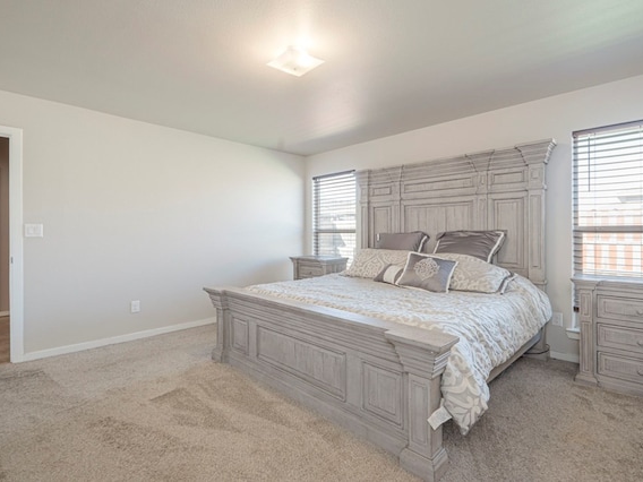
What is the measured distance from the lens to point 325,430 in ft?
6.45

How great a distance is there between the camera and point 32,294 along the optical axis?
3.08 metres

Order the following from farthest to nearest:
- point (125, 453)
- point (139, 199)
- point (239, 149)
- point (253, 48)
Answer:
point (239, 149), point (139, 199), point (253, 48), point (125, 453)

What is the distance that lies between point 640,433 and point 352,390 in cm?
155

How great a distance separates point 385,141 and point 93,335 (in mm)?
3803

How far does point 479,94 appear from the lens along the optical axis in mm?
3061

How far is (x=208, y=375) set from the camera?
2700 mm

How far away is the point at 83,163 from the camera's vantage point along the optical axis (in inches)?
132

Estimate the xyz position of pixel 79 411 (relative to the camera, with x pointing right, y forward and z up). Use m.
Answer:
(-1.49, 2.16, -1.05)

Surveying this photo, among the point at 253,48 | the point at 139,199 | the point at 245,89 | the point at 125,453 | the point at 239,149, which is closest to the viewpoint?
the point at 125,453

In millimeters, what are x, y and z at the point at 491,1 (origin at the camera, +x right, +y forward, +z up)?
(875, 1858, 1232)

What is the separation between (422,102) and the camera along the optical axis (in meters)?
3.23

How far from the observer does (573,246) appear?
3.09 meters

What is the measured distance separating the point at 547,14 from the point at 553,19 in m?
0.08

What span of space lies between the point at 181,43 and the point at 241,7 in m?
0.56

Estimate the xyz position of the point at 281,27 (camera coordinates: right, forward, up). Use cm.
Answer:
(-23, 205, 123)

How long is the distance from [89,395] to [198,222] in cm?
221

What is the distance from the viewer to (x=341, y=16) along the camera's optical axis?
6.41 ft

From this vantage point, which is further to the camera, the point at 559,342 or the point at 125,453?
the point at 559,342

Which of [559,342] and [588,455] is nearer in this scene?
[588,455]

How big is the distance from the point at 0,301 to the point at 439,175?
5.86 m

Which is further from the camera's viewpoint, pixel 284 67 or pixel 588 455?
pixel 284 67

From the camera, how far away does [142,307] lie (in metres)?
3.75
